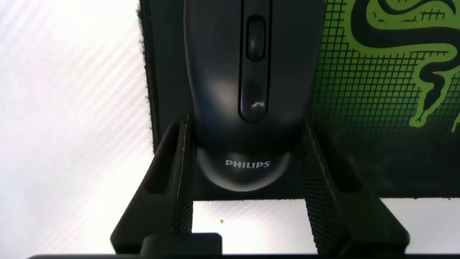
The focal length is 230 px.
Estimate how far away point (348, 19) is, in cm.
11.7
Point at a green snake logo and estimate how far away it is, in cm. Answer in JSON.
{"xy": [392, 29], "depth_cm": 12.0}
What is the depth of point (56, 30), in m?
0.12
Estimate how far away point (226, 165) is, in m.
0.11
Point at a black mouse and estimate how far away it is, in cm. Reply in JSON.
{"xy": [253, 38], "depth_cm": 8.7}
